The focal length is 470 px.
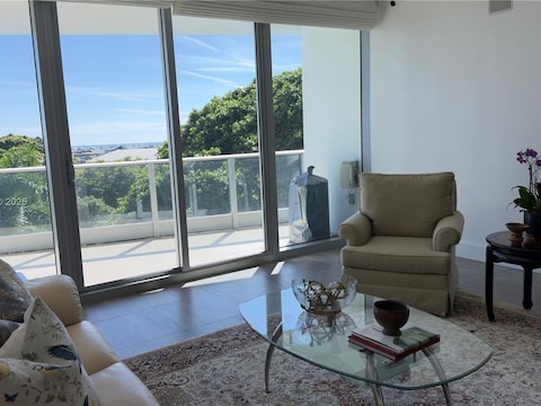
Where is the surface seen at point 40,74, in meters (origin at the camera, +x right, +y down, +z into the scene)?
(-1.60, -0.89, 3.19)

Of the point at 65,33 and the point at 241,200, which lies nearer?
the point at 65,33

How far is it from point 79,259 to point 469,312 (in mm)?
2751

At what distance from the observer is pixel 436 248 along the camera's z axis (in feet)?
9.91

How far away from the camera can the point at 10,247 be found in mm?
3295

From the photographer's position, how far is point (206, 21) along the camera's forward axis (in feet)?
12.9

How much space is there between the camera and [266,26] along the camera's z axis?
165 inches

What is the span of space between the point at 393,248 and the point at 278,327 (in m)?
1.33

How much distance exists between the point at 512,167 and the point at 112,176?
3226 mm

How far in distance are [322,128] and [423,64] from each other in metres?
1.10

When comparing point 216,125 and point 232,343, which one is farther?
point 216,125

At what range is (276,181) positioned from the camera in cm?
453

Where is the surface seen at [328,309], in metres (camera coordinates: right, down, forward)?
(0.25, 0.46, 2.07)

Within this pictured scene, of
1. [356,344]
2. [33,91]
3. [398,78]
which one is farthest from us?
[398,78]

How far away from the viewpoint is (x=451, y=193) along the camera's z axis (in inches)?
135

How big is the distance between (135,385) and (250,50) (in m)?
3.36

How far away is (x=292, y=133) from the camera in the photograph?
4598 millimetres

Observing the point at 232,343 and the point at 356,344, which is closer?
the point at 356,344

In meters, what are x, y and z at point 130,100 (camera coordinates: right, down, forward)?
(-1.09, -0.80, 3.61)

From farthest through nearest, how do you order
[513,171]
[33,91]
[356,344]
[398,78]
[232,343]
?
[398,78], [513,171], [33,91], [232,343], [356,344]

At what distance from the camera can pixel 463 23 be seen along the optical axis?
13.5 ft

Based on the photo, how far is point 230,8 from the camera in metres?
3.78

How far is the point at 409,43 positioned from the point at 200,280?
116 inches
